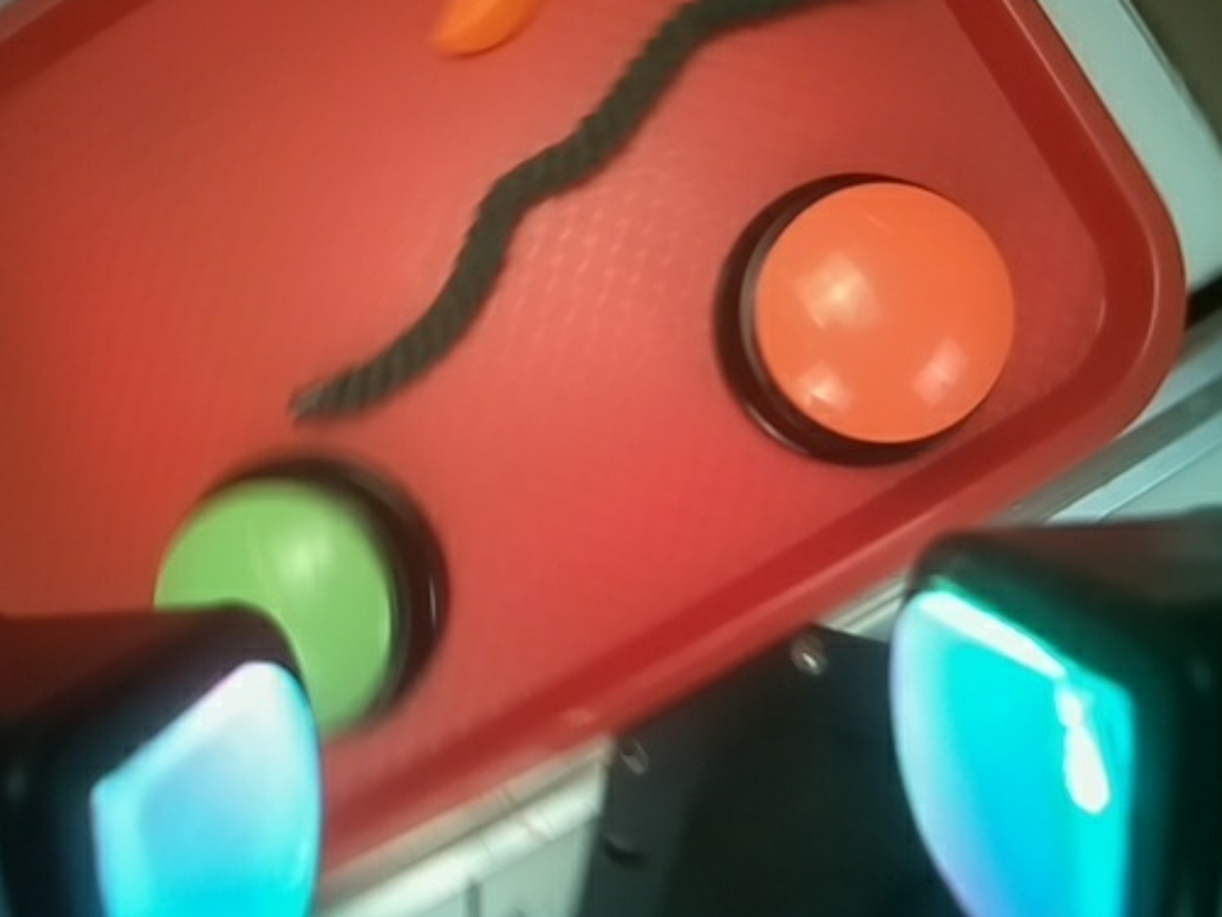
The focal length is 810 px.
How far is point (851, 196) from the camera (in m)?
0.217
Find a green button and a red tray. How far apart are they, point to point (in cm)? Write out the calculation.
Green button: at (287, 548), depth ~ 21.8 cm
Red tray: at (172, 194), depth ~ 26.2 cm
Difference in the image plane ~ 12.1 cm
Depth difference = 26.2 - 21.8 = 4.4 cm
Distance = sqrt(difference in the image plane**2 + depth difference**2) = sqrt(12.1**2 + 4.4**2) = 12.9 cm
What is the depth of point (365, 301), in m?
0.257
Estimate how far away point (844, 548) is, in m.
0.240
